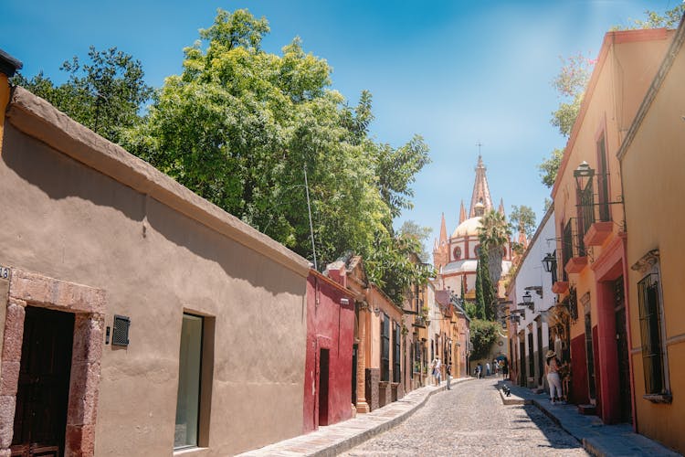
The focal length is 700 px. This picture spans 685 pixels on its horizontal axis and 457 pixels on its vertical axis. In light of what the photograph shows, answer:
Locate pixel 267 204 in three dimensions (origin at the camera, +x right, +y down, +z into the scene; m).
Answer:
(-2.12, -0.68, 19.77)

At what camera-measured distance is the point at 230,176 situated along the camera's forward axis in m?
20.3

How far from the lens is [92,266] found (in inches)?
229

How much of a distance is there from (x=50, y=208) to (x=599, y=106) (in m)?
10.3

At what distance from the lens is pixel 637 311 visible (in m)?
10.3

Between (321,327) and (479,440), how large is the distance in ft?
11.5

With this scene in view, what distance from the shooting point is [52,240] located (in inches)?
210

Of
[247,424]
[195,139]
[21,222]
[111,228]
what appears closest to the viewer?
[21,222]

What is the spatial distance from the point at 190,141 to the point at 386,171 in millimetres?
7846

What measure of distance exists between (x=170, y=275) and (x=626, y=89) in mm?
7978

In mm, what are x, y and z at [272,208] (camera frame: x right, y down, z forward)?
(-1961, -551, 19672)

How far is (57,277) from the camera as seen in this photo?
539cm

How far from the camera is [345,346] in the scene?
49.5ft

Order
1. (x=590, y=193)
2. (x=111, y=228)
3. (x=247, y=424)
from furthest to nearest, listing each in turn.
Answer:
(x=590, y=193) > (x=247, y=424) > (x=111, y=228)

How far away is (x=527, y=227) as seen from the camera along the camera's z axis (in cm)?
5694

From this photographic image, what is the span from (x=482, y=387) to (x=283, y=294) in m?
26.2

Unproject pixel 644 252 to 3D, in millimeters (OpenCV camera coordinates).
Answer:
(4161, 334, 9664)

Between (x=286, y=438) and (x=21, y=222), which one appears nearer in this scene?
(x=21, y=222)

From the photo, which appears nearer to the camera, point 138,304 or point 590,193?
point 138,304

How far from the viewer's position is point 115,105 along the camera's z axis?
24125 mm

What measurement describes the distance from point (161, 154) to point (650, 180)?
15355 mm

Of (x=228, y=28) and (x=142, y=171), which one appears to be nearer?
(x=142, y=171)

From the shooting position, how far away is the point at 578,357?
16938 mm
